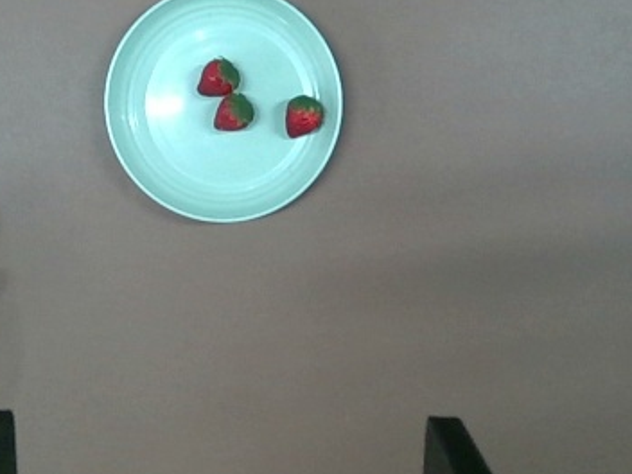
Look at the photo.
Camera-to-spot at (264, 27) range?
From where the picture was taken, the spot at (264, 27) is about 58.4 cm away.
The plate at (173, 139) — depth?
Relative to the camera, the plate at (173, 139) sits at a depth of 59.0 cm.
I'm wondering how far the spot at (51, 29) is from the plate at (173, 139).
The 3D distance between the plate at (173, 139) and the spot at (51, 29) comes to 14.0 cm.
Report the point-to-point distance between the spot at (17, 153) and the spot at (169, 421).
The actual distance between the spot at (17, 153) and the spot at (169, 421) is close to 27.3 cm.
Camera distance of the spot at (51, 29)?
Relative to the camera, the spot at (51, 29) sits at a depth of 57.0 cm.
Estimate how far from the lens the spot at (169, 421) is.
The spot at (169, 421) lies at roughly 63.0 cm from the camera.
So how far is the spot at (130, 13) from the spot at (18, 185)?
The spot at (18, 185) lies at a distance from the spot at (130, 13) of about 17.8 cm.
